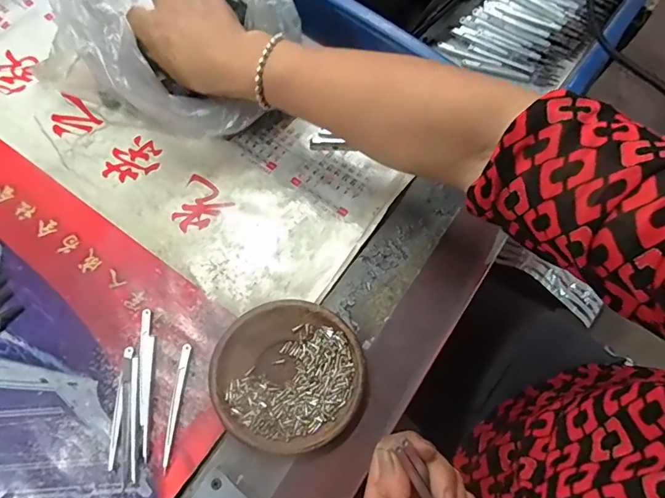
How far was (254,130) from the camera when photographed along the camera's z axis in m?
0.445

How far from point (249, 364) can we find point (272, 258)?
0.307 feet

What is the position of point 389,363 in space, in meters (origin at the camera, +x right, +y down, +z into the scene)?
(0.046, 0.093, 0.370)

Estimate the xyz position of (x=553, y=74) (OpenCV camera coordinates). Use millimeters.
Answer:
(223, -176, 460)

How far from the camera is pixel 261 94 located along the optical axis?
0.358m

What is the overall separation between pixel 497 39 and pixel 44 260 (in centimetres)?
47.9

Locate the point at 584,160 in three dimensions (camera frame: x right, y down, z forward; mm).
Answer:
(137, -48, 249)

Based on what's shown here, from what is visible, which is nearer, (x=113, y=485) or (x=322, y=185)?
(x=113, y=485)

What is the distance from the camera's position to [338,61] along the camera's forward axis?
0.316 meters

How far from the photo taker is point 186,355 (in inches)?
14.49

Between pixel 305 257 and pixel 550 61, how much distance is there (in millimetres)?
318

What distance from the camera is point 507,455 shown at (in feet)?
1.219

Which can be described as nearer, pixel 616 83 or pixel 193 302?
pixel 193 302

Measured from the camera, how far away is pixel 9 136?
0.432 meters

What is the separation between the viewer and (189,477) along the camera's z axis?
0.342 m

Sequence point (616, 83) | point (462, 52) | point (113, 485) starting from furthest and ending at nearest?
1. point (616, 83)
2. point (462, 52)
3. point (113, 485)

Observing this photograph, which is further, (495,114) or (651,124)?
(651,124)

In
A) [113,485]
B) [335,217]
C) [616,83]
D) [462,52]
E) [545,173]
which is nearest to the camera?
[545,173]

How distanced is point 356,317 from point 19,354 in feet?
0.901

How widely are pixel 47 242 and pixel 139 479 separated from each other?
216 millimetres

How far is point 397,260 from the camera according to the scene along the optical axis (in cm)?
40.1

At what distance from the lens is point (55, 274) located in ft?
1.283

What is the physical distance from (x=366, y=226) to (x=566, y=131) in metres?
0.188
